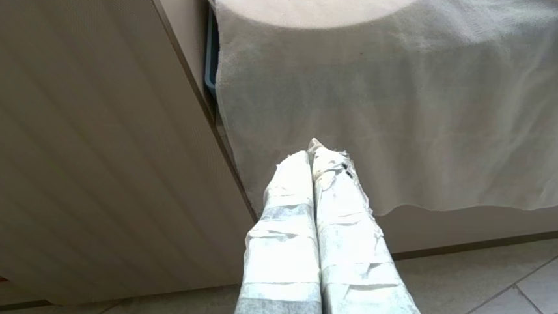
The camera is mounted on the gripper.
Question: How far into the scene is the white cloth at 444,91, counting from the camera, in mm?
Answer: 385

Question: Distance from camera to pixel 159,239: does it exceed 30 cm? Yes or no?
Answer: Yes

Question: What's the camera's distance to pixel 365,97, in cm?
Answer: 38.8

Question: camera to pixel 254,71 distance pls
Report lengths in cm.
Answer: 37.4

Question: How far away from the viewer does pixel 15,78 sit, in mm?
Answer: 325

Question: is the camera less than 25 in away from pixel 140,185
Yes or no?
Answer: Yes

